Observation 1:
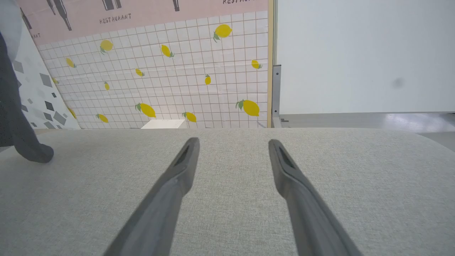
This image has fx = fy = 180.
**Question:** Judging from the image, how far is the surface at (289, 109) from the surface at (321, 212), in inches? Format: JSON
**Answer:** {"estimate_in": 41.1}

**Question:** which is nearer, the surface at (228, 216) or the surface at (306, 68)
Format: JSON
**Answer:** {"estimate": "surface at (228, 216)"}

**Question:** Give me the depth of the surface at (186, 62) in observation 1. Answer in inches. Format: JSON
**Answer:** {"estimate_in": 32.4}

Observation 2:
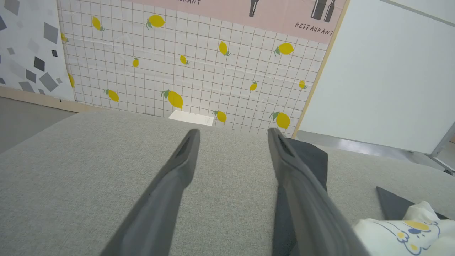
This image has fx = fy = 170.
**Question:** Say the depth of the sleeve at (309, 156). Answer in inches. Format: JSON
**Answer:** {"estimate_in": 15.0}

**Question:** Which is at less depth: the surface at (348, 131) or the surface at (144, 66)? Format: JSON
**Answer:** {"estimate": "surface at (144, 66)"}

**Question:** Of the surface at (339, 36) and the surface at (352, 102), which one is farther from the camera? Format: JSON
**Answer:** {"estimate": "surface at (352, 102)"}

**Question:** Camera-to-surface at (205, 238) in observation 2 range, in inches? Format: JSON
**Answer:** {"estimate_in": 7.6}

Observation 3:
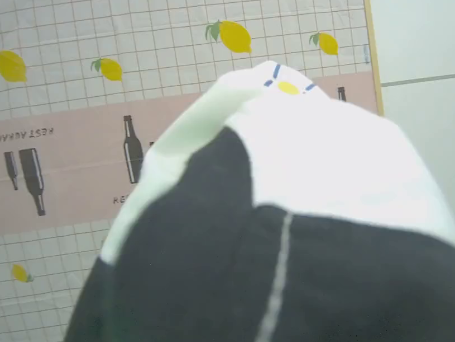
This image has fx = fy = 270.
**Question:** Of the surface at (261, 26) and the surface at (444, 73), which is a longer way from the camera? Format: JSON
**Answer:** {"estimate": "surface at (444, 73)"}

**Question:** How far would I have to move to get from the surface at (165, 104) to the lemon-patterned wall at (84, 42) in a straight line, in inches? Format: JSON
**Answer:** {"estimate_in": 10.5}

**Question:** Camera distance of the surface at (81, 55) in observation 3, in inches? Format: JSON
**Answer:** {"estimate_in": 30.0}

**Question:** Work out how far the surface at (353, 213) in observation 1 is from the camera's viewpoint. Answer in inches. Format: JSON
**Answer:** {"estimate_in": 7.6}

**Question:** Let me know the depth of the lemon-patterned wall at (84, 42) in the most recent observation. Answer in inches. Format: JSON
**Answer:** {"estimate_in": 29.8}

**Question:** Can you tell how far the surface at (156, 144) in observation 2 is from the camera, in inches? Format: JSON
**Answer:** {"estimate_in": 12.9}

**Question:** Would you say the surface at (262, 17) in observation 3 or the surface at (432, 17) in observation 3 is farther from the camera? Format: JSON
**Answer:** {"estimate": "surface at (432, 17) in observation 3"}

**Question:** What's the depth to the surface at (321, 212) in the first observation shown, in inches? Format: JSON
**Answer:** {"estimate_in": 2.5}

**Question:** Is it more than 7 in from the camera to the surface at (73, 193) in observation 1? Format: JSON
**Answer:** {"estimate": true}

